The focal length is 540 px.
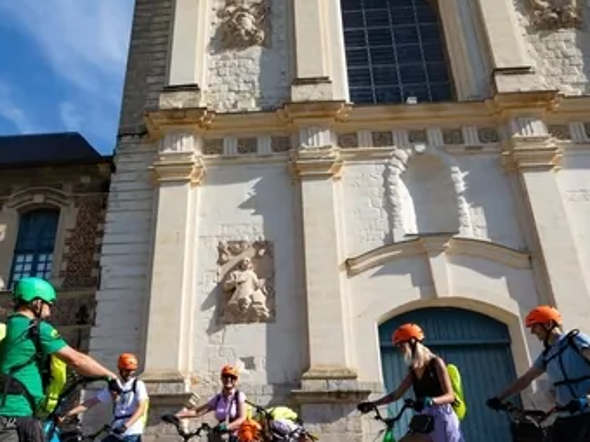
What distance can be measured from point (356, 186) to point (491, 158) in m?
2.91

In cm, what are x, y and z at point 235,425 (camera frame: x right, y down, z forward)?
(-63, 214, 535)

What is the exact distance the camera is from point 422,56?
1464 centimetres

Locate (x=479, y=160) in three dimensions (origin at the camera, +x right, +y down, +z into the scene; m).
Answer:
(3.83, -1.20, 11.81)

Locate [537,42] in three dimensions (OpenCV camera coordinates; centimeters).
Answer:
(564, -412, 1373)

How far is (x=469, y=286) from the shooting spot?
10.2m

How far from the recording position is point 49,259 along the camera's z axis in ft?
43.8

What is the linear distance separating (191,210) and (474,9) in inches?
348

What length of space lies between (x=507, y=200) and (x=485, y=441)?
4.84 metres

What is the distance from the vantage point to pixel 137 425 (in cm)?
554

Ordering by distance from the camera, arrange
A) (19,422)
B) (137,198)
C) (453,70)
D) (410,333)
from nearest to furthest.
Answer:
(19,422) → (410,333) → (137,198) → (453,70)

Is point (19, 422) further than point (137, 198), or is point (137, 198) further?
point (137, 198)

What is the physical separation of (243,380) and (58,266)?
6594 millimetres

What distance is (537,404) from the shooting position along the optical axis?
8.91 metres

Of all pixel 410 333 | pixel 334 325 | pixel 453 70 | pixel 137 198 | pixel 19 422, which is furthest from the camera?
pixel 453 70

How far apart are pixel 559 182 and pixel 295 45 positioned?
657 cm

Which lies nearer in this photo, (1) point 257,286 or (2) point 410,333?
(2) point 410,333

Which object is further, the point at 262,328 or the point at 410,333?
the point at 262,328

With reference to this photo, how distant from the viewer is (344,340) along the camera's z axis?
9.38 m

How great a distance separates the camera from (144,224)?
35.9ft

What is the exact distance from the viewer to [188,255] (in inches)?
408

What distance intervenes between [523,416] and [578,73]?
36.0ft

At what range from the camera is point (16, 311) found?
328 cm
